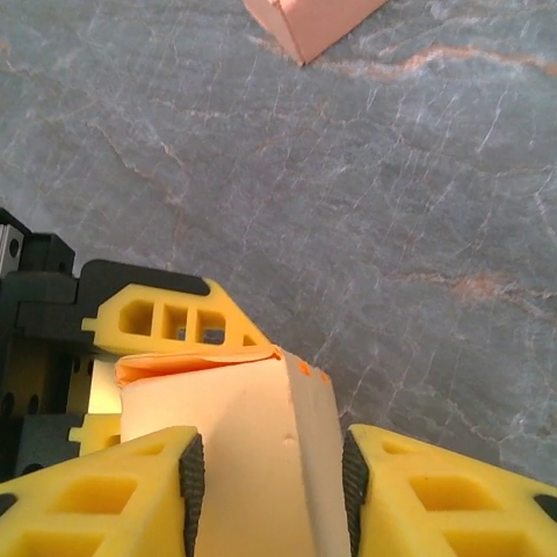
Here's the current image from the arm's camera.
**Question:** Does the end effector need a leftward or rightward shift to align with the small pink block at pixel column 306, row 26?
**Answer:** right

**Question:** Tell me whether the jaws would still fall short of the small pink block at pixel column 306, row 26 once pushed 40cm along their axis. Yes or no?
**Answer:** no

